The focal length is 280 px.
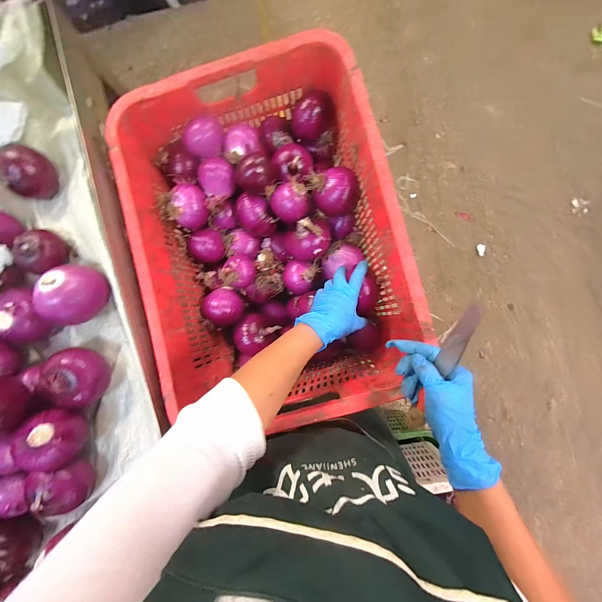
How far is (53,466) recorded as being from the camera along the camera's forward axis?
1.306ft

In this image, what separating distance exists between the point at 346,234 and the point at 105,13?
170.4cm

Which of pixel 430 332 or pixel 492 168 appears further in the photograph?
pixel 492 168

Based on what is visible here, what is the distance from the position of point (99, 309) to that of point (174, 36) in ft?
5.345

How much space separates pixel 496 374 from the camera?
1207 mm

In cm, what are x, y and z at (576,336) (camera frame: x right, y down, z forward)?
(117.4, 14.9, 117.9)

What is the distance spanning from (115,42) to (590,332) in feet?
8.298

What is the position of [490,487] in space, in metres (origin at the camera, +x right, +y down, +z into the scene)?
(0.200, 0.197, 0.292)

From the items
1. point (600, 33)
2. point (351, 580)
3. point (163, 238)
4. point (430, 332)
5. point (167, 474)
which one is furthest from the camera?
point (600, 33)

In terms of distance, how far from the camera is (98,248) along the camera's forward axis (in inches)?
17.43

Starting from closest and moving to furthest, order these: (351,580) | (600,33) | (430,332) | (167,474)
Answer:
(351,580), (167,474), (430,332), (600,33)

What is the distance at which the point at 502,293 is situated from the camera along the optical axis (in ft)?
3.996

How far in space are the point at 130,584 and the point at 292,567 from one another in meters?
0.087

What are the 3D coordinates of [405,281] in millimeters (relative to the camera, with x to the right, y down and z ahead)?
(159, -30, 422)

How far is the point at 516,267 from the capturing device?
121.6 cm

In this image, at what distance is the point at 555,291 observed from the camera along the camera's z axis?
3.905ft

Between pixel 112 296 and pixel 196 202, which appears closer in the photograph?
pixel 112 296

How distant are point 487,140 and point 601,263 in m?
0.718

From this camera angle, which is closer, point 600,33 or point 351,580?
point 351,580

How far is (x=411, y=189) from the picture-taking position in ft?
4.108

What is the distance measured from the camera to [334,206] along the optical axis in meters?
0.513

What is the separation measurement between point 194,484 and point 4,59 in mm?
622

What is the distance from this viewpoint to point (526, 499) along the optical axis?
1.160 meters
